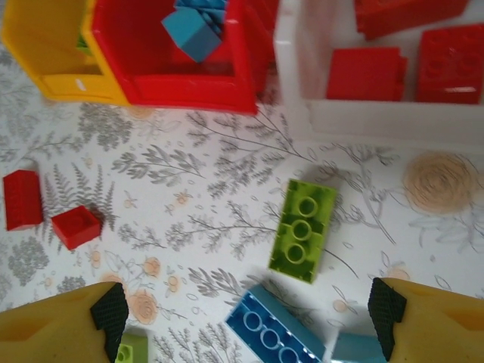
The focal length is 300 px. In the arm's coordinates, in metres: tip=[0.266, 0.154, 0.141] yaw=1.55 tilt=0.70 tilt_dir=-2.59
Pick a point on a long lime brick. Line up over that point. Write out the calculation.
Long lime brick: at (302, 229)
Going straight down, the gripper lands at: (316, 255)
Gap right in the picture ≈ -0.008 m
Gap up in the picture ≈ 0.017 m
Picture right, in the arm's axes = (cos(yaw), sin(yaw)) = (cos(1.55), sin(1.55)) = (0.021, 1.000)
Picture up, in the arm's axes = (-sin(yaw), cos(yaw)) = (-1.000, 0.021)
Move = gap right × picture right + gap up × picture up = -0.008 × (0.021, 1.000) + 0.017 × (-1.000, 0.021) = (-0.017, -0.008) m
Target = tip + move = (0.266, 0.154) + (-0.017, -0.008) = (0.249, 0.146) m
Length of the move = √((-0.017)² + (-0.008)²) = 0.019 m
Lined up before the move (within 0.02 m)? 0.019 < 0.02, so yes
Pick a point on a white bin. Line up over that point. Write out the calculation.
White bin: at (363, 122)
Going straight down, the gripper lands at: (316, 255)
Gap right in the picture ≈ 0.035 m
Gap up in the picture ≈ 0.078 m
Picture right, in the arm's axes = (cos(yaw), sin(yaw)) = (cos(1.55), sin(1.55)) = (0.021, 1.000)
Picture up, in the arm's axes = (-sin(yaw), cos(yaw)) = (-1.000, 0.021)
Move = gap right × picture right + gap up × picture up = 0.035 × (0.021, 1.000) + 0.078 × (-1.000, 0.021) = (-0.077, 0.037) m
Target = tip + move = (0.266, 0.154) + (-0.077, 0.037) = (0.189, 0.191) m
Length of the move = √((-0.077)² + 0.037²) = 0.085 m
Lined up before the move (within 0.02 m)? 0.085 ≥ 0.02, so no
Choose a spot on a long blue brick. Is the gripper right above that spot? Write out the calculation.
Long blue brick: at (265, 329)
Going straight down, the gripper lands at: (316, 255)
Gap right in the picture ≈ -0.037 m
Gap up in the picture ≈ -0.051 m
Picture right, in the arm's axes = (cos(yaw), sin(yaw)) = (cos(1.55), sin(1.55)) = (0.021, 1.000)
Picture up, in the arm's axes = (-sin(yaw), cos(yaw)) = (-1.000, 0.021)
Move = gap right × picture right + gap up × picture up = -0.037 × (0.021, 1.000) + (-0.051) × (-1.000, 0.021) = (0.050, -0.038) m
Target = tip + move = (0.266, 0.154) + (0.050, -0.038) = (0.316, 0.116) m
Length of the move = √(0.050² + (-0.038)²) = 0.063 m
Lined up (within 0.02 m)? 0.063 ≥ 0.02, so no
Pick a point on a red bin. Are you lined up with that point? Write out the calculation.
Red bin: at (182, 91)
Going straight down, the gripper lands at: (316, 255)
Gap right in the picture ≈ -0.089 m
Gap up in the picture ≈ 0.121 m
Picture right, in the arm's axes = (cos(yaw), sin(yaw)) = (cos(1.55), sin(1.55)) = (0.021, 1.000)
Picture up, in the arm's axes = (-sin(yaw), cos(yaw)) = (-1.000, 0.021)
Move = gap right × picture right + gap up × picture up = -0.089 × (0.021, 1.000) + 0.121 × (-1.000, 0.021) = (-0.123, -0.086) m
Target = tip + move = (0.266, 0.154) + (-0.123, -0.086) = (0.143, 0.068) m
Length of the move = √((-0.123)² + (-0.086)²) = 0.150 m
Lined up (within 0.02 m)? 0.150 ≥ 0.02, so no
